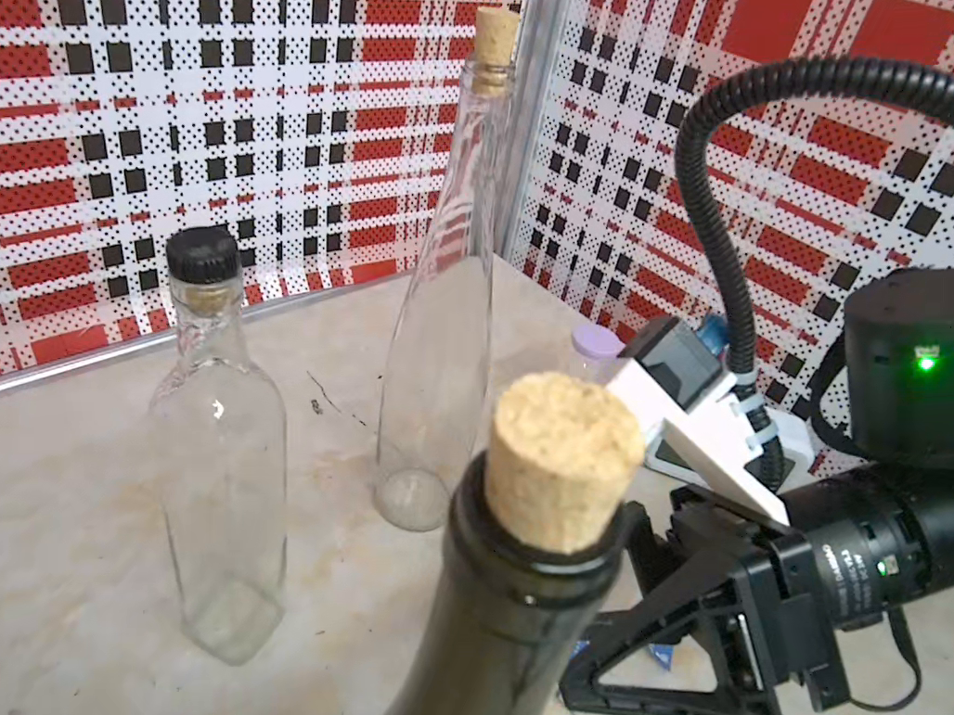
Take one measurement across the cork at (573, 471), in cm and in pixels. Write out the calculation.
Actual span: about 2.1 cm
Opposite edges: (492, 429), (622, 496)
Span in the image = sqrt((622 - 492)^2 + (496 - 429)^2) = 146 px
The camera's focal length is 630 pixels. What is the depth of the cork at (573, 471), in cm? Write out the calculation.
Depth = focal length * actual span / span in the image = 630 * 2.1 / 146 = 9.1 cm
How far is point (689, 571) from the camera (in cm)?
23.8
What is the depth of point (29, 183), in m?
0.528
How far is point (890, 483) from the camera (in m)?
0.260
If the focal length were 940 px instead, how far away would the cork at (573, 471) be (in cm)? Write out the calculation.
Depth = focal length * actual span / span in the image = 940 * 2.1 / 146 = 13.5 cm
